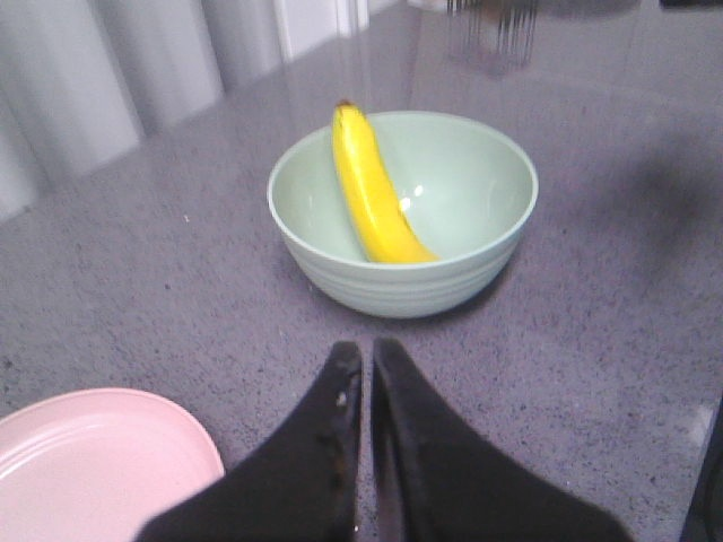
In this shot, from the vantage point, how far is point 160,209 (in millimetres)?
551

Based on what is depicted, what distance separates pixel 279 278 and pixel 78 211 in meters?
0.233

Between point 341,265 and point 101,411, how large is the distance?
0.186m

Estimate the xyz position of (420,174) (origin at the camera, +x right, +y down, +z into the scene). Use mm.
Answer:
(53, -67, 502)

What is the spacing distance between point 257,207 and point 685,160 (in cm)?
43.9

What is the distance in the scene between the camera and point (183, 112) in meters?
0.710

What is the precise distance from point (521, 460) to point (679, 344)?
15.6 centimetres

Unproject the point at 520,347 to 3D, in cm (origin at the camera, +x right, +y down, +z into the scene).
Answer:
(11.5, 7.2, 40.7)

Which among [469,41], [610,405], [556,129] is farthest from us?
[469,41]

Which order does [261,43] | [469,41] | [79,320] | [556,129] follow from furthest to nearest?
[469,41]
[261,43]
[556,129]
[79,320]

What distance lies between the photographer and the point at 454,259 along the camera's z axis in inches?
13.59

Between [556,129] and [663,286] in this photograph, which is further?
[556,129]

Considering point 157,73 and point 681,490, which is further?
point 157,73

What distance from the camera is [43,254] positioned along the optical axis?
0.505 meters

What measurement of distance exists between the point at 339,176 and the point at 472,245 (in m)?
0.123

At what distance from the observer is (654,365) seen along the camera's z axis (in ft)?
1.273

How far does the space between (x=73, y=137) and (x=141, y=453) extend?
1.385 ft

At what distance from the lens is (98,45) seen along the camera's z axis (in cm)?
60.3

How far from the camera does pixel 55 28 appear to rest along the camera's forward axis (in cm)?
56.6

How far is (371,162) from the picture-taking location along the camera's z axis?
446 millimetres

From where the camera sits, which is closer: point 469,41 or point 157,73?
point 157,73

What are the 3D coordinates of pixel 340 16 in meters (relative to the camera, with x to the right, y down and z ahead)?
(-0.033, -0.350, 0.845)

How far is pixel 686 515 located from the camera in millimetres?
309
